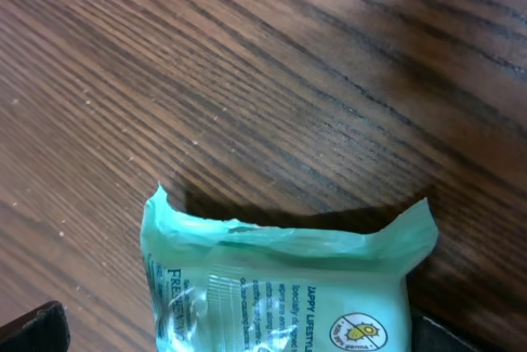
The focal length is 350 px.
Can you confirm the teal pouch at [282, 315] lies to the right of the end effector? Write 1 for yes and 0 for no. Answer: 1
